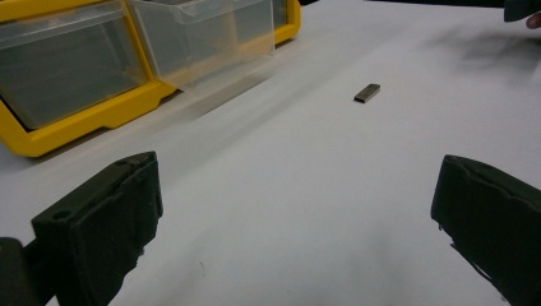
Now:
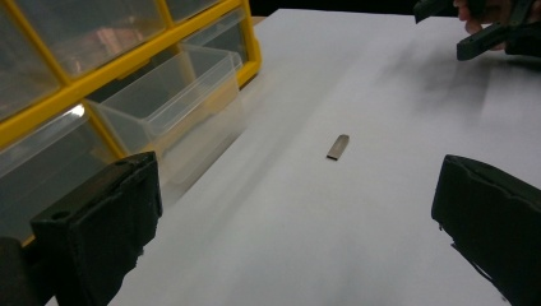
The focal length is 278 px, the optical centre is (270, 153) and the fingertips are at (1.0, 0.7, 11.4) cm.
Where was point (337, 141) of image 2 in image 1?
[367, 88]
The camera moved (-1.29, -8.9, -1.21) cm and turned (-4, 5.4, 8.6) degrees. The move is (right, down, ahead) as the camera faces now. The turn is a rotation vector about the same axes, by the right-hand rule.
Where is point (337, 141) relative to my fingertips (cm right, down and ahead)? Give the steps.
Match in image 1: (367, 88)
Lens distortion: small
Corrected for the turn = (367, 88) rotated by (4, -5.4, -8.6) degrees = (328, 57)
Parallax in y = 57 - 141 = -84 px
Pixels from centre = 57 - 153 = -96 px
Depth = (focal length * move down - pixels from centre * move ahead) / parallax = (278 * (-8.9) - (-96) * (-1.21)) / (-84) = (-2474.2 - 116.16) / (-84) = -2590.36 / (-84) = 30.8 cm
Right of the camera = (x - centre x) * depth / focal length = (337 - 270) * 30.8 / 278 = 7.4 cm
Down from the camera = (y - centre y) * depth / focal length = (141 - 153) * 30.8 / 278 = -1.3 cm
Offset = (right, down, depth) - fingertips = (7.4, -1.3, 30.8) - (1.0, 0.7, 11.4) = (6.4, -2.0, 19.4) cm
Between the fingers? no
